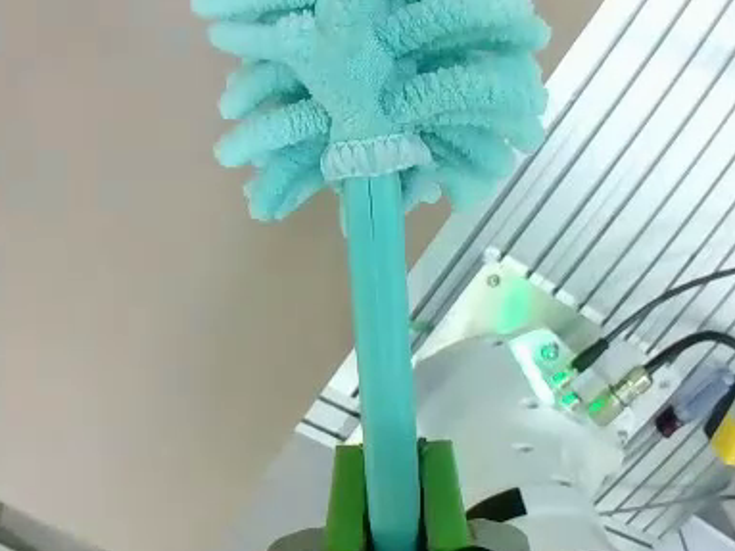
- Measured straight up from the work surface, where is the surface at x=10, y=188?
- Approximately 0.0 in
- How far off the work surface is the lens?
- Approximately 14.3 in
